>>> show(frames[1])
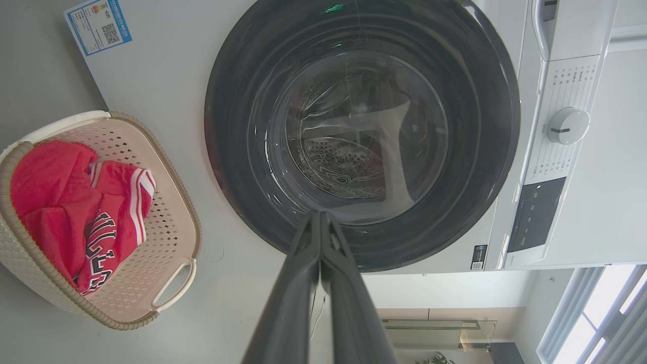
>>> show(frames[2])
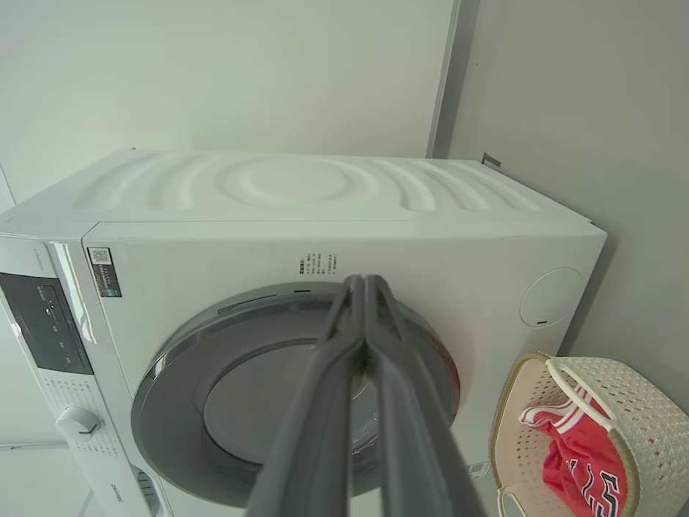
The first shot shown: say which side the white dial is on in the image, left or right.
Right
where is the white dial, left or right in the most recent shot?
Left
